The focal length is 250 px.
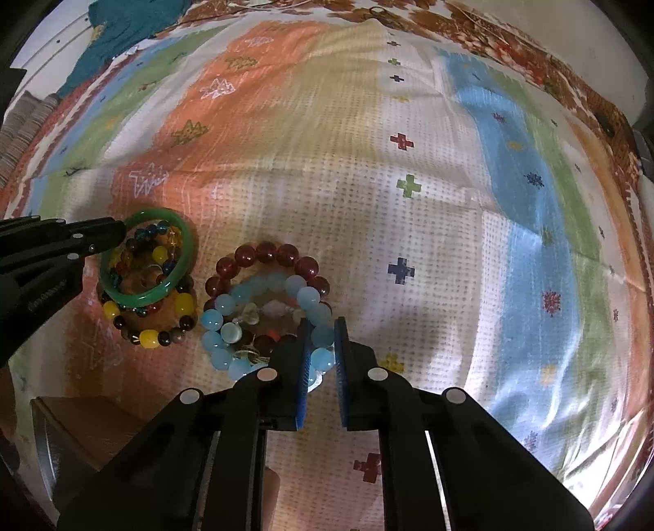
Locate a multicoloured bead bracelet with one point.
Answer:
(149,338)

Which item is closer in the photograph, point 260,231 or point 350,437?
point 350,437

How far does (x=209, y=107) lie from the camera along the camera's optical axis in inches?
7.50

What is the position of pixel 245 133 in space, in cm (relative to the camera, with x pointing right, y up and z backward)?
(-6.4, 10.7, -17.3)

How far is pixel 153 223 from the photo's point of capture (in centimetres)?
14.6

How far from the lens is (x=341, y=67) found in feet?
0.711

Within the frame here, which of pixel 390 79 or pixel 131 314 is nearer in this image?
pixel 131 314

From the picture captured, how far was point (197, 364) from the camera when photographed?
0.124 metres

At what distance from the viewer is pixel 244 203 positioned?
0.153 meters

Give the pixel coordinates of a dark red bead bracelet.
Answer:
(266,250)

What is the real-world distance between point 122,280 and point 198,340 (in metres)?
0.078

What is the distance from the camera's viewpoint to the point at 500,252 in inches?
5.71

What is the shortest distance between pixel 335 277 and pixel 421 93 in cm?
22.3

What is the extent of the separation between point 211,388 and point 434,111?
291mm

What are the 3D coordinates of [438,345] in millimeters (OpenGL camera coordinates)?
(64, -45, -129)

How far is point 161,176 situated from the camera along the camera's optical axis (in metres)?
0.148

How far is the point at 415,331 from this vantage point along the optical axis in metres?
0.132

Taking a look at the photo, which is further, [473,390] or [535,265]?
[535,265]

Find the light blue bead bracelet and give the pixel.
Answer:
(223,304)

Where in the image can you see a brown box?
[88,425]

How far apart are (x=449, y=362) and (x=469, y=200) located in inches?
4.27
